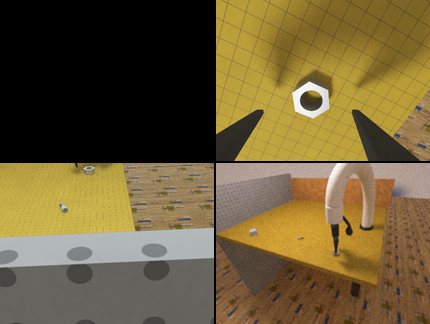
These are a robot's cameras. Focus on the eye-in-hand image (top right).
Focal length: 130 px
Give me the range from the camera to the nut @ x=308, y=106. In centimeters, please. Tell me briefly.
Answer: Roughly 12.7 cm from the viewpoint.
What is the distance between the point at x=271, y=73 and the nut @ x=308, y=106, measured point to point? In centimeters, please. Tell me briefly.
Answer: 4.9 cm
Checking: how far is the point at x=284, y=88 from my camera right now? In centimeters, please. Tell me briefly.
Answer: 13.1 cm from the camera.
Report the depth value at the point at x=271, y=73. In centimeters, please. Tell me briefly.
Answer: Somewhere near 12.6 cm.
